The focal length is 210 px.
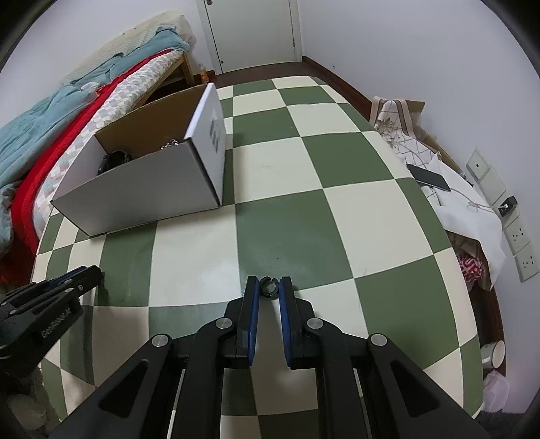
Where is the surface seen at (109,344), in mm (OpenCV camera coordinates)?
(-133, 96, 115)

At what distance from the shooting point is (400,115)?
51.9cm

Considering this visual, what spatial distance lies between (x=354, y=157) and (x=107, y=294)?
0.268 meters

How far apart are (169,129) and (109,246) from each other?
14.9 cm

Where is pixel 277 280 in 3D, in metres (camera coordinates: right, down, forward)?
(0.006, 0.033, 0.134)

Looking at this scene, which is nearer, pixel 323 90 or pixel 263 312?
pixel 263 312

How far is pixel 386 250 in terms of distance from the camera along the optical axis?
13.4 cm

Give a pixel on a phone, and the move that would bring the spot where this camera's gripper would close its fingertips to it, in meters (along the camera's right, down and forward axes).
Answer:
(429, 177), offset (0.457, -0.184, 0.321)

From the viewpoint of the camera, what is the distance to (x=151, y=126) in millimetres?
198

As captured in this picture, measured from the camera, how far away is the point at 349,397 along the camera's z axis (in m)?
0.040

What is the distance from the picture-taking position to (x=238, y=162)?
0.198m

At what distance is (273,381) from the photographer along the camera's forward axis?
10.0 cm

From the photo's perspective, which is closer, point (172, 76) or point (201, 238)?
point (201, 238)

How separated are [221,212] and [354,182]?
116mm

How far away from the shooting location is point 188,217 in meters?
0.169

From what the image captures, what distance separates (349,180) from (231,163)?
0.114 meters

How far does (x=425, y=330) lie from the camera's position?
3.89 inches

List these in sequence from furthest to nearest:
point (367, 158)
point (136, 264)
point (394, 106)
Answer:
point (394, 106) > point (367, 158) > point (136, 264)
